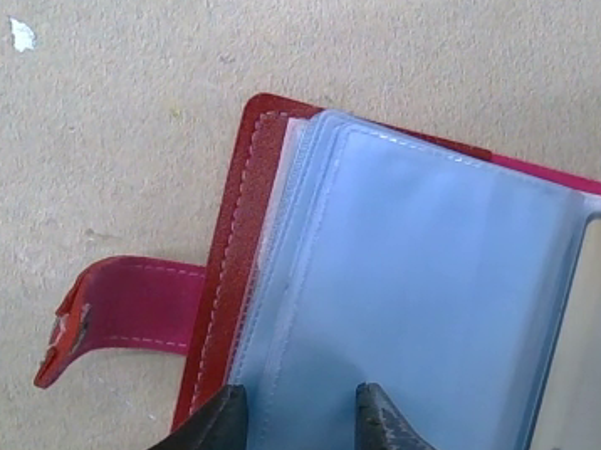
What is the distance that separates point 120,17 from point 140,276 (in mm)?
58

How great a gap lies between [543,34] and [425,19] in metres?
0.029

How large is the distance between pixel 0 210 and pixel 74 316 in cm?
5.6

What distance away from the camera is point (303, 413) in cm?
14.7

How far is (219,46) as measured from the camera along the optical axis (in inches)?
6.06

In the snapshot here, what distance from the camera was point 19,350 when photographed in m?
0.152

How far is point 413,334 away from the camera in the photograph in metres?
0.147

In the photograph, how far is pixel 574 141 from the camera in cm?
15.8

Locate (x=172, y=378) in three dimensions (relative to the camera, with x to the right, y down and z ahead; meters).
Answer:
(-0.030, 0.036, 0.154)

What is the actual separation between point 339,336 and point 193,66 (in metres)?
0.070

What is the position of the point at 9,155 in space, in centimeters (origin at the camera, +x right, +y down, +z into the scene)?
(-6.5, -1.5, 15.2)

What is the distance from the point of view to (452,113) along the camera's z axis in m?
0.157

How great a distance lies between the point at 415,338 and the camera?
0.147m

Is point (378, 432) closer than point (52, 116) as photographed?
Yes

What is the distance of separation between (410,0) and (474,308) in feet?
0.239

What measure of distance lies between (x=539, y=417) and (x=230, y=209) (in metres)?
0.088

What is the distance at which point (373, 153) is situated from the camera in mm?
145

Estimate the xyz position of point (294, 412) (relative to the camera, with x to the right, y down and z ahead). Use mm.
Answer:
(-1, 43, 147)

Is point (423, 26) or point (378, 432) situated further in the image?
point (423, 26)

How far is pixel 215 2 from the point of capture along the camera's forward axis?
0.154 meters
